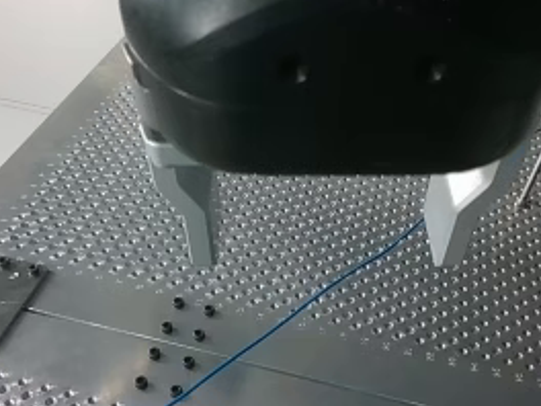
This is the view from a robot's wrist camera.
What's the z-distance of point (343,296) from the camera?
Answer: 61.2 centimeters or so.
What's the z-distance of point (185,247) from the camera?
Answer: 64.3 centimeters or so.
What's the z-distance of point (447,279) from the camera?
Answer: 64.0 centimeters or so.
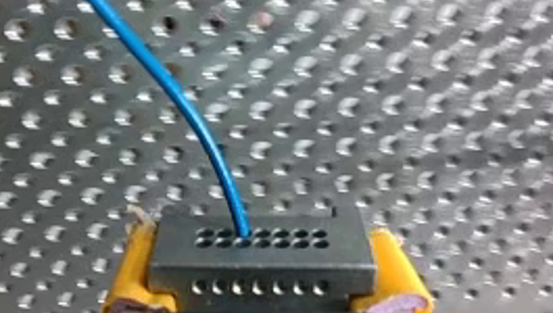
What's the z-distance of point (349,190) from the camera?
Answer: 29.2 centimeters or so.
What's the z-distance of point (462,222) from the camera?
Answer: 30.2 centimeters or so.
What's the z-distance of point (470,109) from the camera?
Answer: 27.7 centimeters or so.
